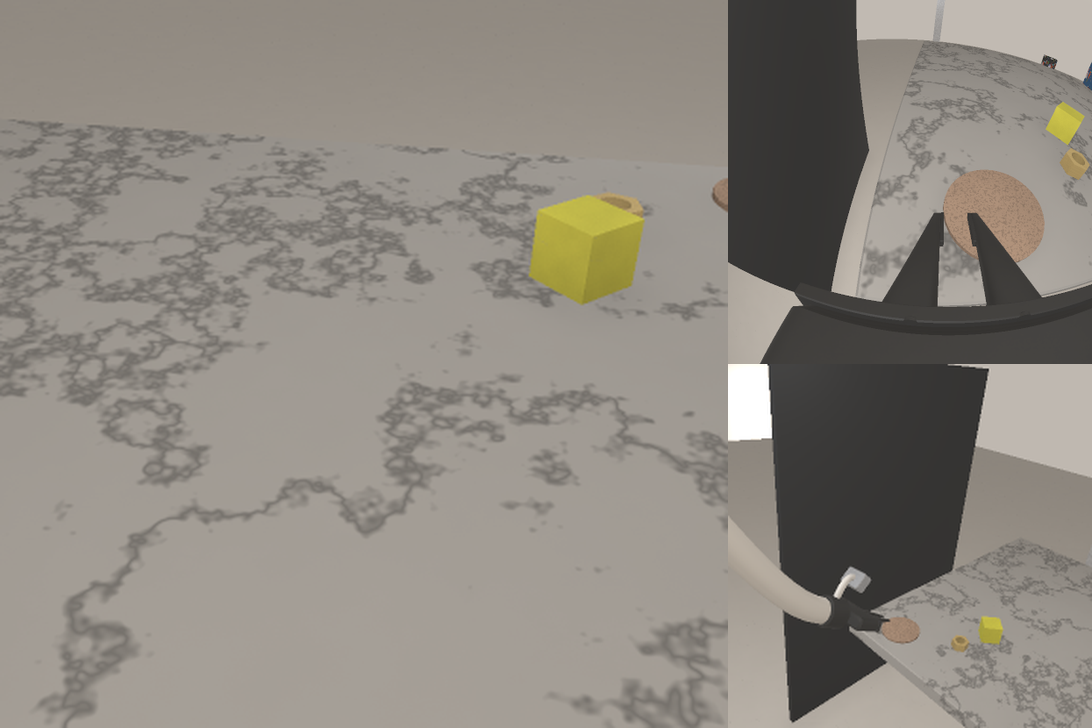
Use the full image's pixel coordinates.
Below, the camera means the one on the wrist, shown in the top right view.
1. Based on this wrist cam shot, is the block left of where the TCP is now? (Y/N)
N
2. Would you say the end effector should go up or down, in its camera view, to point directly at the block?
up
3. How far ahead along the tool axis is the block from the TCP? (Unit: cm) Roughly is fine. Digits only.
13
